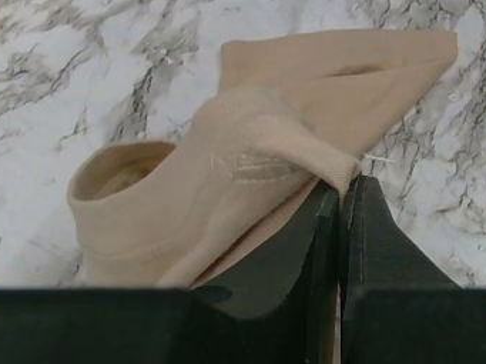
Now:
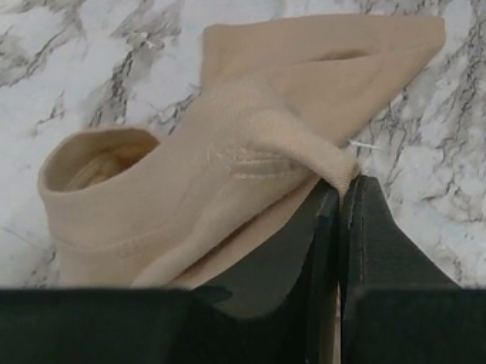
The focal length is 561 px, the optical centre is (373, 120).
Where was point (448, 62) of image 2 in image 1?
[460, 75]
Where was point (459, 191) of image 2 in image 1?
[472, 204]
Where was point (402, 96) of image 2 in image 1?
[415, 109]
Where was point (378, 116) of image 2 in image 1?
[392, 130]
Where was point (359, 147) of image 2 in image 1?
[374, 160]
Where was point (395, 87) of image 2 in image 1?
[409, 101]
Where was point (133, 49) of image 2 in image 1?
[152, 65]
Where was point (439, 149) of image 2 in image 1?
[452, 162]
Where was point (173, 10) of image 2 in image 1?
[191, 27]
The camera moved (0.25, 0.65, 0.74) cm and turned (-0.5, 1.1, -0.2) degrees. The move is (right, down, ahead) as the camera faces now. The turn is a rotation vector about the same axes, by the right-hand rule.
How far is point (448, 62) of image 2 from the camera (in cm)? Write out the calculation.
Match in image 1: (460, 75)
Lens distortion: small
With the camera's turn undone = (460, 75) rotated by (0.5, -1.1, 0.2) degrees = (449, 70)
Parallax in y = 70 - 62 = 8 px, too small to triangulate
Depth ≈ 42.9 cm
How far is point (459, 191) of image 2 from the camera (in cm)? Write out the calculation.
Match in image 1: (472, 204)
Lens distortion: small
With the camera's turn undone = (472, 204) rotated by (0.5, -1.1, 0.2) degrees = (461, 199)
Parallax in y = 199 - 191 = 8 px, too small to triangulate
Depth ≈ 39.0 cm
